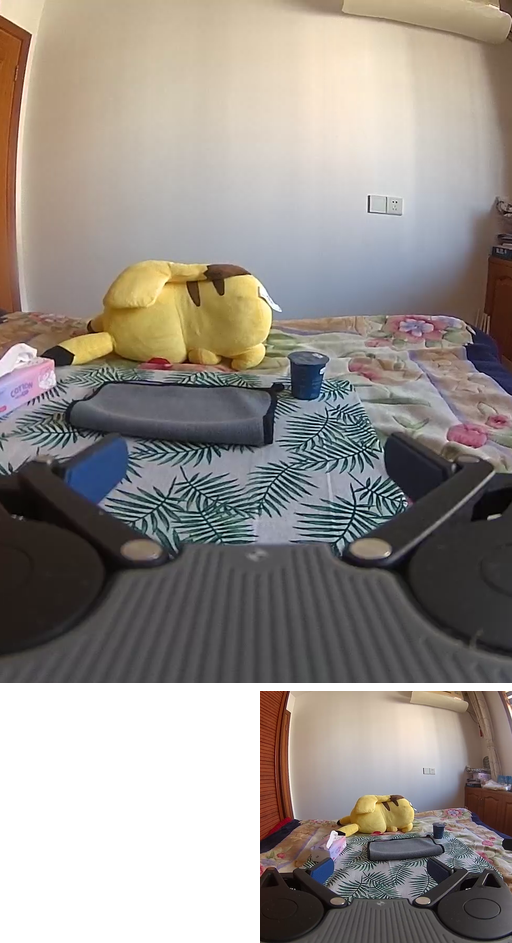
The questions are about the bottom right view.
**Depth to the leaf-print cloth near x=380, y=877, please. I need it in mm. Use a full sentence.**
In camera coordinates, the leaf-print cloth near x=380, y=877 has a depth of 393 millimeters.

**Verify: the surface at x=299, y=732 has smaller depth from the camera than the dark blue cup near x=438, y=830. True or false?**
False.

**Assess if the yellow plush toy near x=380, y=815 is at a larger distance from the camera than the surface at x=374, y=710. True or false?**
False.

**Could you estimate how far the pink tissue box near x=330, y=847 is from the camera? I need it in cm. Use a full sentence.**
The z-distance from the camera to the pink tissue box near x=330, y=847 is 47.7 centimeters.

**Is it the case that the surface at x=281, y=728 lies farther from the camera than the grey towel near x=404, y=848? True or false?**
True.

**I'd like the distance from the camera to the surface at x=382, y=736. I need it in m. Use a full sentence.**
The range from the camera to the surface at x=382, y=736 is 1.627 meters.

